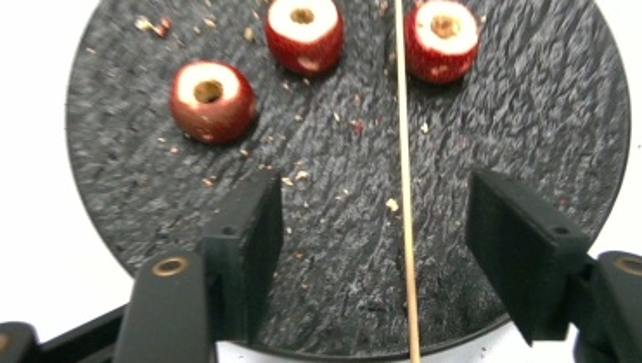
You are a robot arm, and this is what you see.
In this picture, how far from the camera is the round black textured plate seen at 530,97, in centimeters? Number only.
14.3
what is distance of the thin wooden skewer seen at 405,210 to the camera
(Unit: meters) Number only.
0.132
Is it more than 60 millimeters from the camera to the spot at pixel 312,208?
Yes.
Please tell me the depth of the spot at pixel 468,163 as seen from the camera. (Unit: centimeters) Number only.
13.8
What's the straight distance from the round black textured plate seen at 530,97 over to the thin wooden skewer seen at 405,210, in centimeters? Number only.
6.8
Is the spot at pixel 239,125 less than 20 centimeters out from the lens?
Yes.
